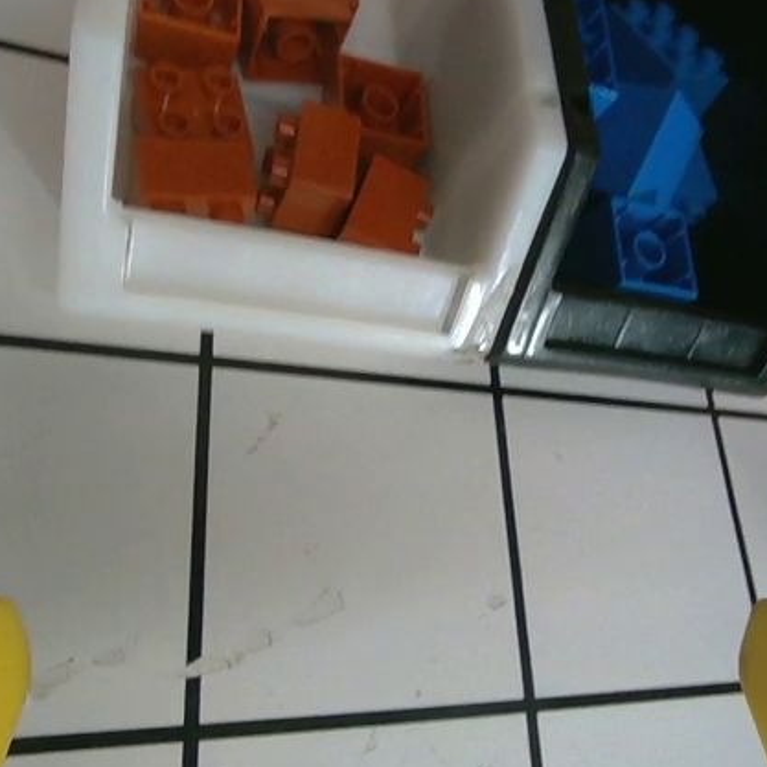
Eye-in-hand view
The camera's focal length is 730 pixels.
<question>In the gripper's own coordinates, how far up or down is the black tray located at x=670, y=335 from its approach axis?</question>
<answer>Move the gripper 0.9 inches down.</answer>
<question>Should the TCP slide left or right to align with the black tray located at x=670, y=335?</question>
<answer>Right, no doubt.</answer>
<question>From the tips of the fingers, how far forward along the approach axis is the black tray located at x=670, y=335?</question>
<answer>5.9 inches more.</answer>
